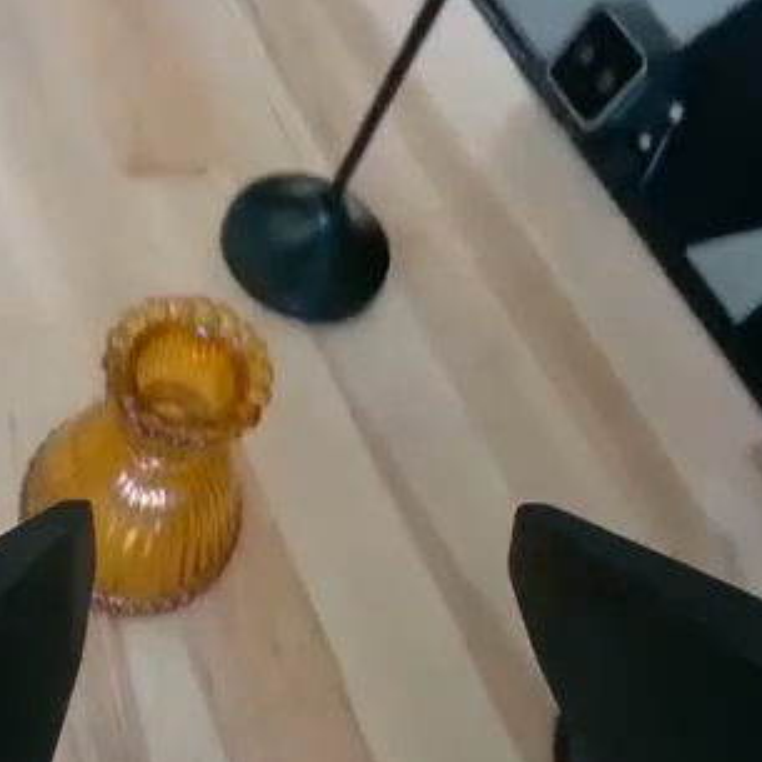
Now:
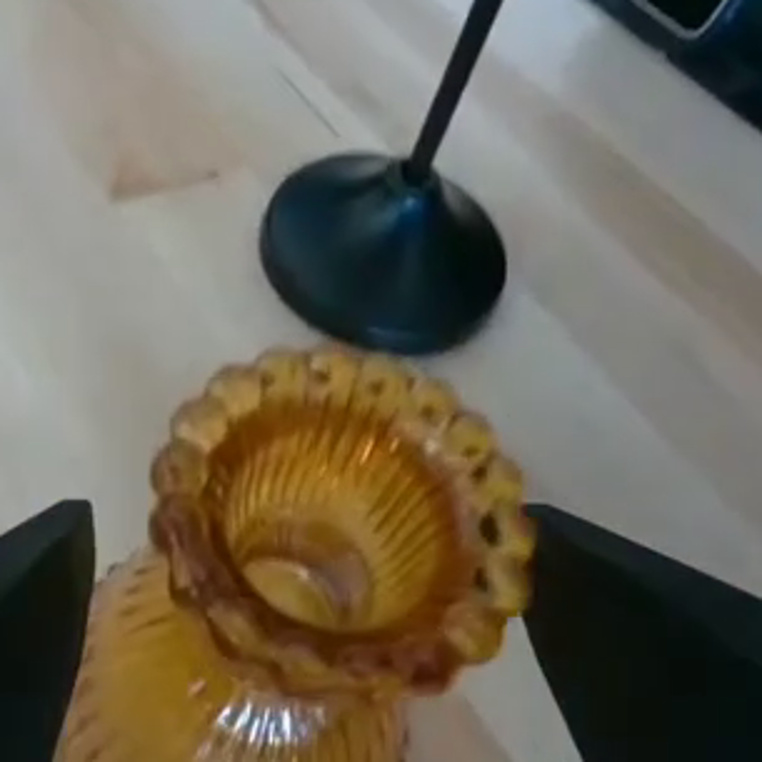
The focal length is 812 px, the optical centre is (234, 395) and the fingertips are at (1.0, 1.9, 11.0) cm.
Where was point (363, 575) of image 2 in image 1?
[204, 408]
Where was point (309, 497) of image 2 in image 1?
[187, 375]
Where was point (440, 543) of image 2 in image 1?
[237, 392]
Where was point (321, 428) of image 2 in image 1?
[192, 337]
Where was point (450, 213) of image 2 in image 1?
[351, 233]
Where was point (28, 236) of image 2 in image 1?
[64, 191]
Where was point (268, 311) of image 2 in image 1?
[218, 273]
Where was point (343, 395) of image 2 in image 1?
[203, 322]
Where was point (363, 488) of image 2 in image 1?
[213, 375]
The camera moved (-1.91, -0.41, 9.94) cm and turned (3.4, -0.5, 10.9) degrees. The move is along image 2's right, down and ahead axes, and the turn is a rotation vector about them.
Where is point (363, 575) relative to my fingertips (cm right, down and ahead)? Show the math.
Same point in image 1: (204, 408)
Lens distortion: small
Corrected for the turn = (204, 408) rotated by (-3.4, 0.5, -10.9) degrees = (219, 461)
Parallax in x = 219 - 363 = -144 px
Pixels from centre = 219 - 234 = -15 px
Depth = (focal length * move right - pixels from centre * move ahead) / parallax = (812 * (-1.91) - (-15) * 9.94) / (-144) = (-1550.92 - (-149.1)) / (-144) = -1401.82 / (-144) = 9.7 cm
Right of the camera = (x - centre x) * depth / focal length = (363 - 234) * 9.7 / 812 = 1.5 cm
Down from the camera = (y - centre y) * depth / focal length = (575 - 395) * 9.7 / 812 = 2.2 cm
From the fingertips = (right, down, depth) - fingertips = (1.5, 2.2, 9.7) - (1.0, 1.9, 11.0) = (0.5, 0.3, -1.3) cm
Between the fingers? yes
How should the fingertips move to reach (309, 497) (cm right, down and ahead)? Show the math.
Same point in image 1: (187, 375)
Lens distortion: small
Corrected for the turn = (187, 375) rotated by (-3.4, 0.5, -10.9) degrees = (196, 431)
Parallax in x = 196 - 309 = -113 px
Pixels from centre = 196 - 234 = -38 px
Depth = (focal length * move right - pixels from centre * move ahead) / parallax = (812 * (-1.91) - (-38) * 9.94) / (-113) = (-1550.92 - (-377.72)) / (-113) = -1173.2 / (-113) = 10.4 cm
Right of the camera = (x - centre x) * depth / focal length = (309 - 234) * 10.4 / 812 = 1.0 cm
Down from the camera = (y - centre y) * depth / focal length = (497 - 395) * 10.4 / 812 = 1.3 cm
From the fingertips = (right, down, depth) - fingertips = (1.0, 1.3, 10.4) - (1.0, 1.9, 11.0) = (0.0, -0.6, -0.6) cm
Between the fingers? yes
